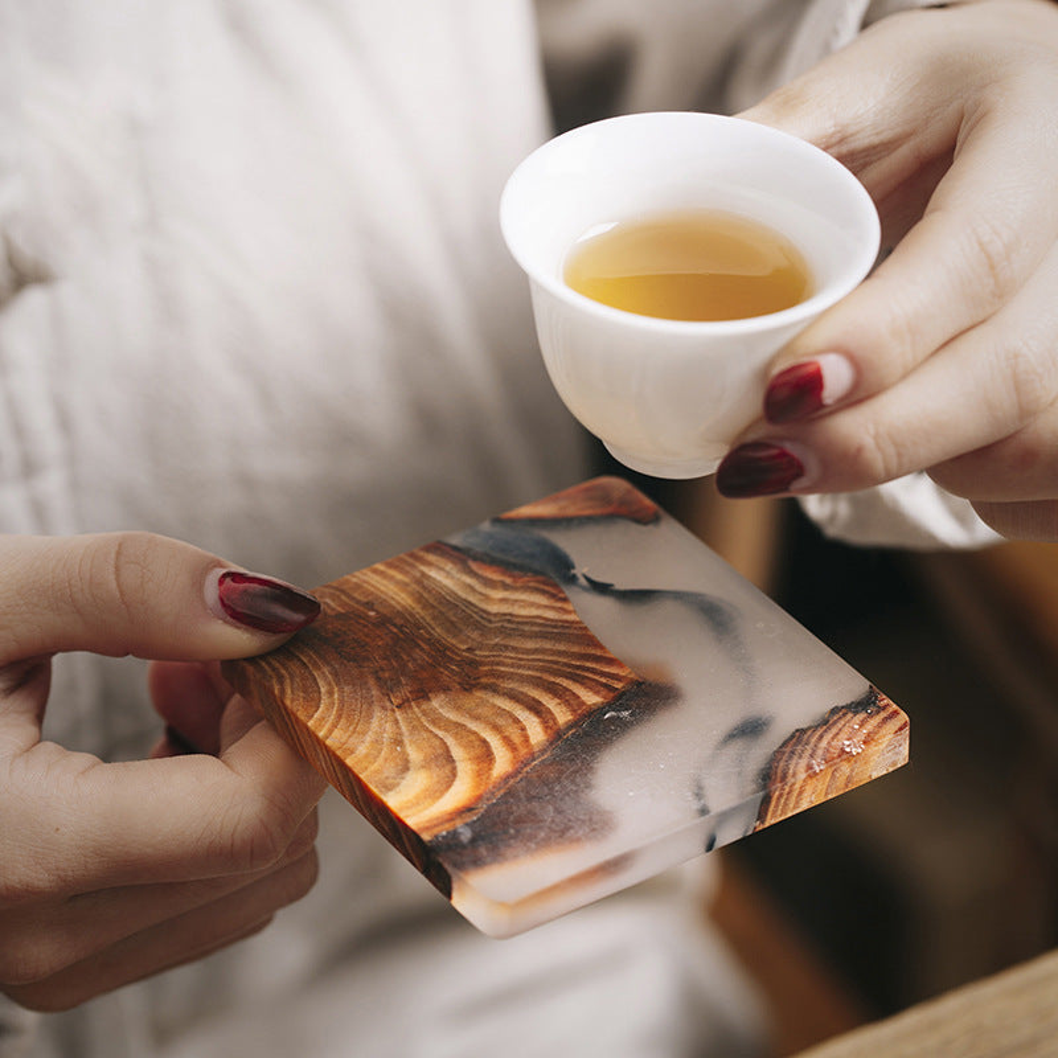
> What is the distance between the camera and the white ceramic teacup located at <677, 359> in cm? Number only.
26.6
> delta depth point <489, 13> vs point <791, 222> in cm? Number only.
10.1
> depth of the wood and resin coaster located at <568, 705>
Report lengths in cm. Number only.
29.8
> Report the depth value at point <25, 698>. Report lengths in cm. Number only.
32.4
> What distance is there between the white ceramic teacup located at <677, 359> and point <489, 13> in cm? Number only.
16.4
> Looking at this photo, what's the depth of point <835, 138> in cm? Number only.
33.2
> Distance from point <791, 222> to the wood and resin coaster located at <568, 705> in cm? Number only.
9.4
